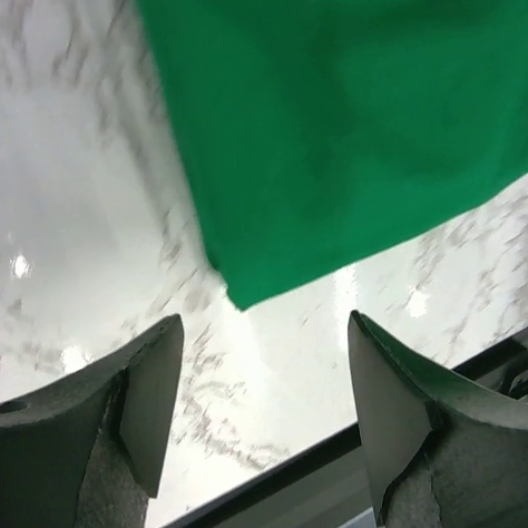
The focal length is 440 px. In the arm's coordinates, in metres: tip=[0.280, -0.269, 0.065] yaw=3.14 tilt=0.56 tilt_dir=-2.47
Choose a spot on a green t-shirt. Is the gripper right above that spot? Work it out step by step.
Green t-shirt: pixel (342, 125)
Going straight down, the gripper lands at: (226, 277)
Gap right in the picture ~ 0.044 m
Gap up in the picture ~ 0.056 m
Picture right, in the arm's axes = (cos(yaw), sin(yaw)) = (cos(3.14), sin(3.14)) = (-1.000, 0.002)
Picture up, in the arm's axes = (-sin(yaw), cos(yaw)) = (-0.002, -1.000)
Move = gap right * picture right + gap up * picture up = 0.044 * (-1.000, 0.002) + 0.056 * (-0.002, -1.000) = (-0.044, -0.056) m
New position = tip + move = (0.280, -0.269) + (-0.044, -0.056) = (0.236, -0.325) m
Length of the move = sqrt((-0.044)**2 + (-0.056)**2) = 0.071 m
Lined up (within 0.02 m)? 0.071 >= 0.02, so no
